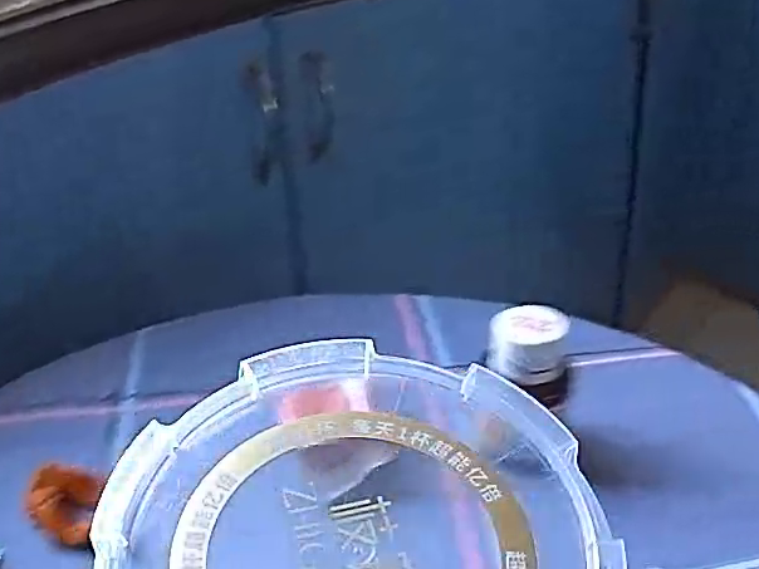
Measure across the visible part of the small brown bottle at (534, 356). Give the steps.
Physical size ≈ 3.6 cm
Edge pixels: (487, 354), (569, 359)
Apparent size = √((569 − 487)² + (359 − 354)²) = 82 px
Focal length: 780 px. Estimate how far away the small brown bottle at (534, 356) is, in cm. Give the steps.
Depth = focal length × physical size / apparent size = 780 × 3.6 / 82 = 34.2 cm
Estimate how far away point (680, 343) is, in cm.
142.4
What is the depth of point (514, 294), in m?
1.059
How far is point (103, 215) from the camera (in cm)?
54.5
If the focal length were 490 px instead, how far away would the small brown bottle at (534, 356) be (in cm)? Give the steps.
Depth = focal length × physical size / apparent size = 490 × 3.6 / 82 = 21.5 cm
